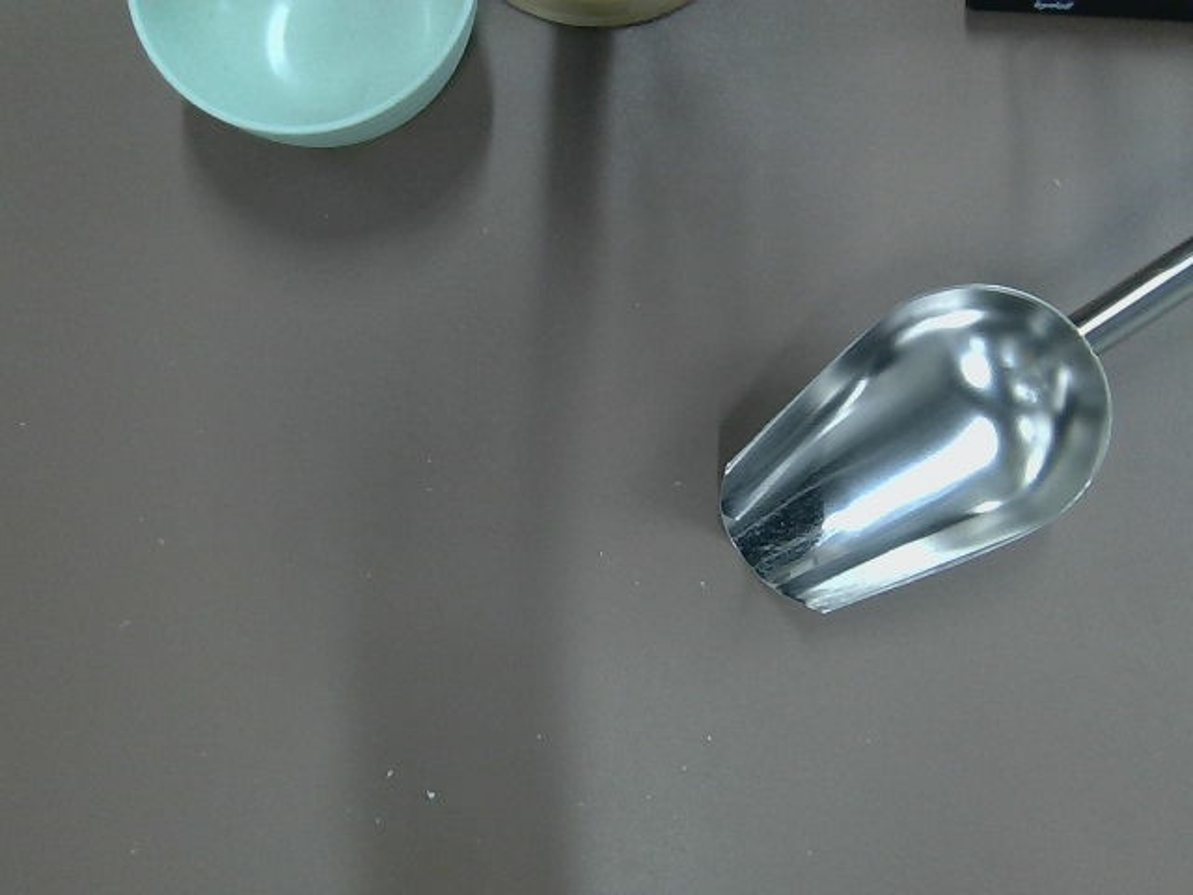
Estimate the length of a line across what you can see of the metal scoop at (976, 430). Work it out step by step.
Real size ≈ 9.8 cm
Opposite edges: (923, 295), (1019, 536)
Size in pixels = √((1019 − 923)² + (536 − 295)²) = 259 px
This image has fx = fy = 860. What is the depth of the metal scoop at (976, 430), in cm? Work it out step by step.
Distance = focal length × real size ÷ size in pixels = 860 × 9.8 ÷ 259 = 32.5 cm
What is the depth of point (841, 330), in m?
0.36
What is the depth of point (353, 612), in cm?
36.2
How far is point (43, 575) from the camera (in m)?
0.37
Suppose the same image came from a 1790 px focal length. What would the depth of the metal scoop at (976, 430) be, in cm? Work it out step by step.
Distance = focal length × real size ÷ size in pixels = 1790 × 9.8 ÷ 259 = 67.7 cm
